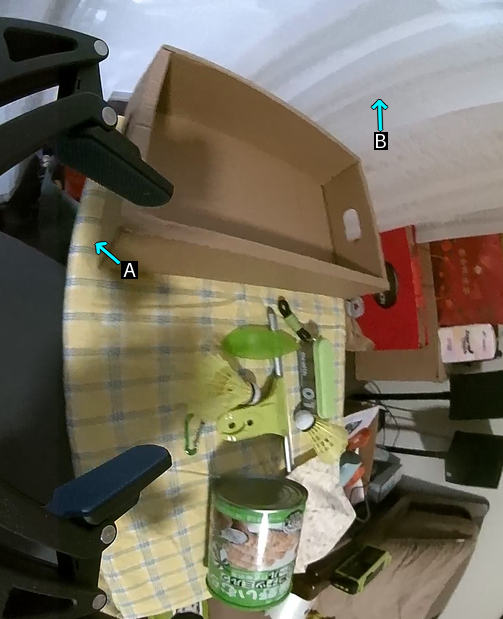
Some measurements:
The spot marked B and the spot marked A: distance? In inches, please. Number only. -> 16.1
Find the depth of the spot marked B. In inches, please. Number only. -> 11.7
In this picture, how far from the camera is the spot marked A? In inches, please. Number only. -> 8.5
